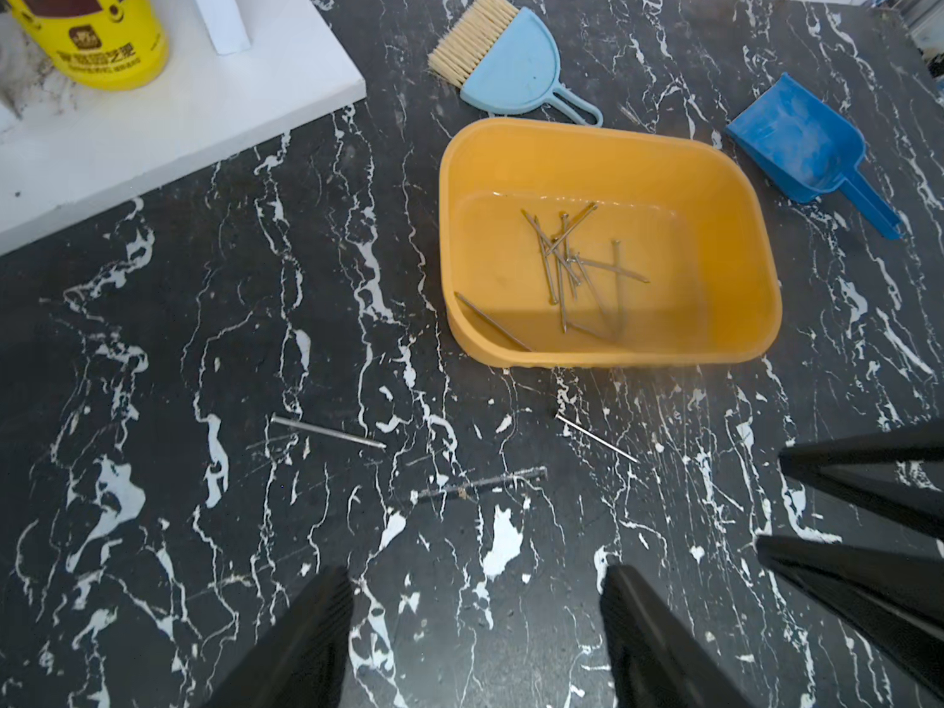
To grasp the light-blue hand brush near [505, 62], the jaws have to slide right.
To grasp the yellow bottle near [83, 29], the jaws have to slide left.
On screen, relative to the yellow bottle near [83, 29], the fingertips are lower.
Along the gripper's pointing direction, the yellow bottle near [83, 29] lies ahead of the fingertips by 24.0 centimeters.
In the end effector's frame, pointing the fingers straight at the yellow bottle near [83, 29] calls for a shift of 23.4 centimeters left and 13.3 centimeters up.
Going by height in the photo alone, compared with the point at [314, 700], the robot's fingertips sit higher.
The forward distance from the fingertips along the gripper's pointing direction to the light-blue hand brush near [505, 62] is 38.5 centimeters.
